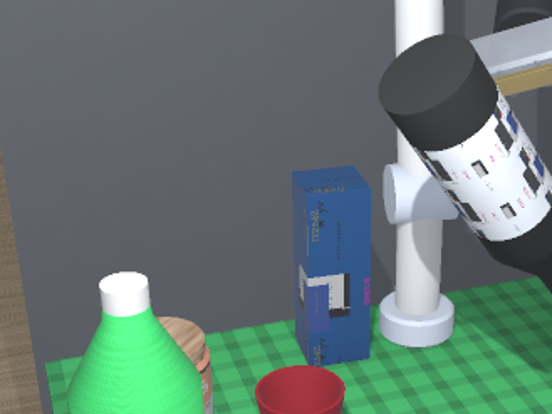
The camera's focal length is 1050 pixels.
Operator: Tell me whether the bottle seen at [484, 161] is closer to the camera than the box seen at [331, 263].
Robot: Yep.
Operator: Tell me whether the spot at [339, 388] is closer to the camera than the spot at [130, 269].
Robot: Yep.
Operator: Tell me whether the spot at [398, 334] is closer to the camera than the spot at [19, 357].
Robot: Yep.
Operator: Tell me whether the spot at [534, 47] is closer to the camera than the spot at [328, 255].
Robot: Yep.
Operator: How far from the camera would you say the spot at [311, 379] is? No need to be exact.
Robot: I'd say 101 centimeters.
